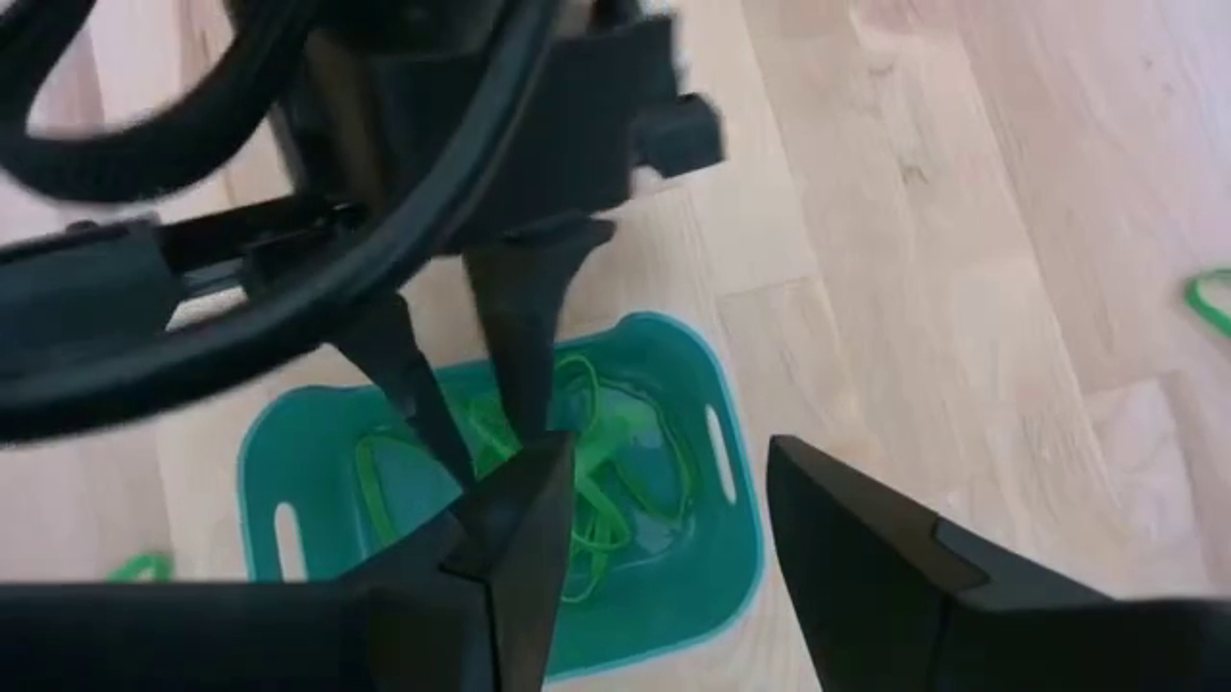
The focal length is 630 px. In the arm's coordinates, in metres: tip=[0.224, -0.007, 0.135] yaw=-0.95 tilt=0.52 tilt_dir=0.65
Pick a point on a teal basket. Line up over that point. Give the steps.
Teal basket: at (678, 587)
Where the gripper would land: (653, 451)
Error right in the picture ≈ 0.007 m
Error up in the picture ≈ -0.048 m
Picture right, in the arm's axes = (cos(yaw), sin(yaw)) = (cos(-0.95), sin(-0.95)) = (0.582, -0.813)
Picture up, in the arm's axes = (-sin(yaw), cos(yaw)) = (0.813, 0.582)
Move = error right * picture right + error up * picture up = 0.007 * (0.582, -0.813) + (-0.048) * (0.813, 0.582) = (-0.035, -0.034) m
New position = tip + move = (0.224, -0.007) + (-0.035, -0.034) = (0.189, -0.041) m
Distance to move = sqrt((-0.035)^2 + (-0.034)^2) = 0.049 m
Lined up to begin with (within 0.02 m)? 0.049 >= 0.02, so no
